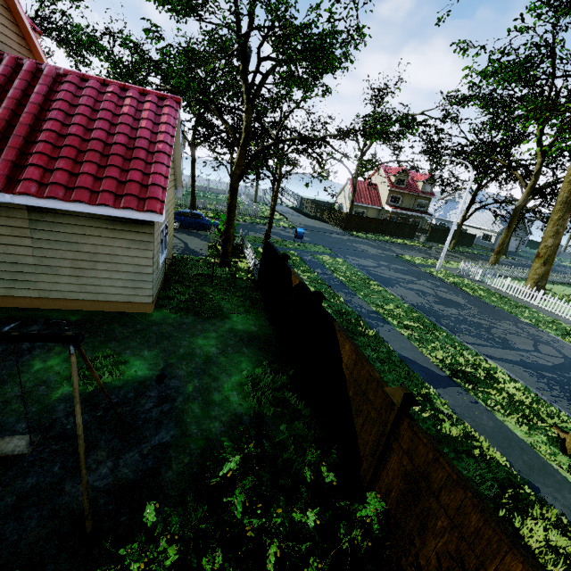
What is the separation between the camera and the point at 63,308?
852 centimetres

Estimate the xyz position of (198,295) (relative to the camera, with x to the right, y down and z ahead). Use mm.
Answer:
(-3340, 394, 10961)

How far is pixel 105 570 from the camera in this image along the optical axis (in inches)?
82.1

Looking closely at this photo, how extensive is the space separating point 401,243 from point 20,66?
118 ft

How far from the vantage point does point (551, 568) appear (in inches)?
172

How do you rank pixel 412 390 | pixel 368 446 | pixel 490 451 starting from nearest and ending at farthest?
pixel 368 446, pixel 490 451, pixel 412 390

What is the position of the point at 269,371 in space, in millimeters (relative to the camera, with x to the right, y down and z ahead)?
(-397, 2189, 7258)

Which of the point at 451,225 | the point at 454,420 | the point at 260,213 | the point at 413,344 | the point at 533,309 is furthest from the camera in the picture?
the point at 451,225

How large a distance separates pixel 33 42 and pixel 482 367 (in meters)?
19.4

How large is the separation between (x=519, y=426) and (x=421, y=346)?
143 inches

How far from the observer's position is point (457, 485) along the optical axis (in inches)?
110

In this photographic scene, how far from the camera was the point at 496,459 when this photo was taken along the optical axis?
6285mm

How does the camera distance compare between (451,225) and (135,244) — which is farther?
(451,225)

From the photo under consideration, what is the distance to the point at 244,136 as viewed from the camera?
12.3 meters

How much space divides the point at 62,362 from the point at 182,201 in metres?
31.7

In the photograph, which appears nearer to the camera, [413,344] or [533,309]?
[413,344]

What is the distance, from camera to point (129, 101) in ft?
29.1

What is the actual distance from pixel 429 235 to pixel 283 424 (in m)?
43.5

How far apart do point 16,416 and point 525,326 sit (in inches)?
796

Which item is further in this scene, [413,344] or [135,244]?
[413,344]

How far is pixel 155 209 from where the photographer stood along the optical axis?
25.0ft

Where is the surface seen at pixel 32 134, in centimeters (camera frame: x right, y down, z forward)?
(-672, -402, 759)

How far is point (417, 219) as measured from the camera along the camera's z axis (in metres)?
46.4
